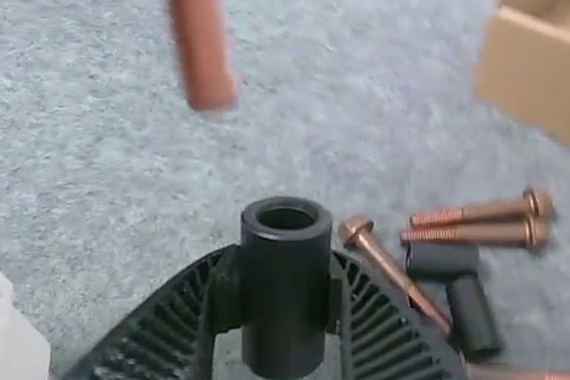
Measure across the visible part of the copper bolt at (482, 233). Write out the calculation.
Physical span ≈ 7.3 cm
Endpoints: (401, 233), (548, 233)
Span in the image = 548 - 401 = 147 px
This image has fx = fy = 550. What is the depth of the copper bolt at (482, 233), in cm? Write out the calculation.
Distance = focal length · physical span / span in the image = 550 · 7.3 / 147 = 27.3 cm
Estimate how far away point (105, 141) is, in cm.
34.3
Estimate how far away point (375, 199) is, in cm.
31.2
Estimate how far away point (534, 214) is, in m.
0.289
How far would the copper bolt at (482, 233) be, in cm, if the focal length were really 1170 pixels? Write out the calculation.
Distance = focal length · physical span / span in the image = 1170 · 7.3 / 147 = 58.1 cm
